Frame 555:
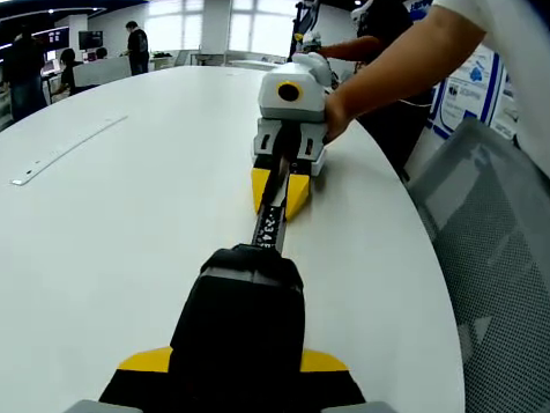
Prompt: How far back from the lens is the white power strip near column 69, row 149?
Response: 30.4 cm.

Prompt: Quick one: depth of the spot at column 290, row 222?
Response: 24.2 cm.

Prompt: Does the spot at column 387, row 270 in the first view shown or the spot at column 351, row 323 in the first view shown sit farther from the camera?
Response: The spot at column 387, row 270 in the first view shown.

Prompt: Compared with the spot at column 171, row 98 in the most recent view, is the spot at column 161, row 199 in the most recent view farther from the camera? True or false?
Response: False.

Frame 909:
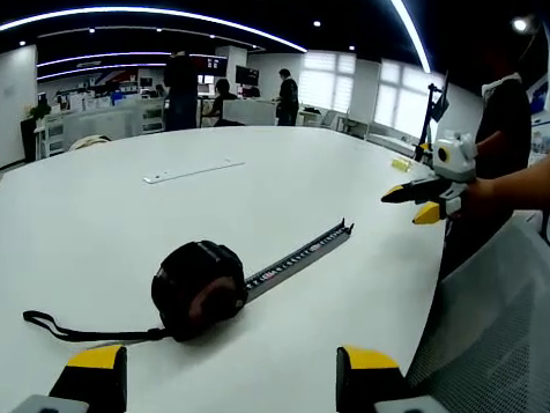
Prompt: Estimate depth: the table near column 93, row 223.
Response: 32.5 cm.

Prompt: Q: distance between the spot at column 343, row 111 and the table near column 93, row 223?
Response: 637.2 cm.

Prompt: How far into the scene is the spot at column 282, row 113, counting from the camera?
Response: 414.0 cm.

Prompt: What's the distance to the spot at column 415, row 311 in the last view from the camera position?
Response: 27.2 cm.

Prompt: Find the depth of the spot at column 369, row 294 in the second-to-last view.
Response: 18.8 cm.

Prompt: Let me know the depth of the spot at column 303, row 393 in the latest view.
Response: 16.3 cm.

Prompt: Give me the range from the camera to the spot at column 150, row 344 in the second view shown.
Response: 17.8 cm.

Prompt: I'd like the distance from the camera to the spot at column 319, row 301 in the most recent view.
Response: 27.1 cm.

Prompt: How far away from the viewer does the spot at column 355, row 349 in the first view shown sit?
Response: 14.5 cm.

